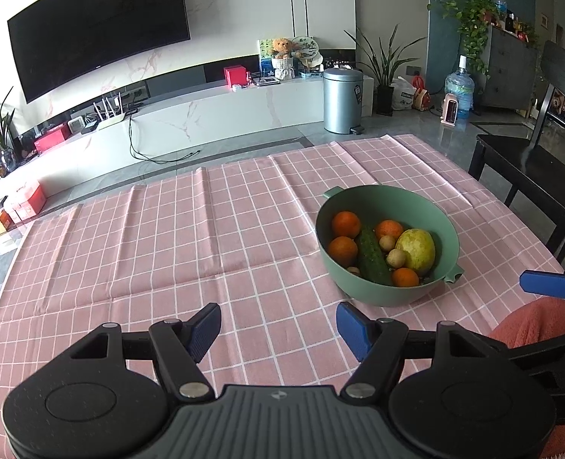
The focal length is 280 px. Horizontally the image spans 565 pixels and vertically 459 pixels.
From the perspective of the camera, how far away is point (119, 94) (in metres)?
1.492

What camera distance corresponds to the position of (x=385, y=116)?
195.0 cm

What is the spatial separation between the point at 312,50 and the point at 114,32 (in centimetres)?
130.7

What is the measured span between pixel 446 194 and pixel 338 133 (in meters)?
1.296

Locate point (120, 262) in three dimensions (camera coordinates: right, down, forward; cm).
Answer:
(-28.7, 5.6, 44.3)

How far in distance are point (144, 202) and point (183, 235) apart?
6.83 inches

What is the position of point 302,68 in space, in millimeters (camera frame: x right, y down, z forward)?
(141, -1112, 1733)

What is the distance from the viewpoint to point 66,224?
54.4 centimetres

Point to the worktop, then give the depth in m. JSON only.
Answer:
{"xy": [163, 259], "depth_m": 0.440}

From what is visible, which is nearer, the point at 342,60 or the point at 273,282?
the point at 273,282

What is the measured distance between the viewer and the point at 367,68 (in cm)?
189.7

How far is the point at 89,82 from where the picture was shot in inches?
53.63

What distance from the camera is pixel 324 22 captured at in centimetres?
160.6

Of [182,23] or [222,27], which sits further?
[222,27]

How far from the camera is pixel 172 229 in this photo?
496 millimetres

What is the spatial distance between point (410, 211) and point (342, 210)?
11.1 cm

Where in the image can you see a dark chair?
(531, 169)

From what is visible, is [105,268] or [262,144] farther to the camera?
[262,144]

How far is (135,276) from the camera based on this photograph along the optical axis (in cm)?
41.2
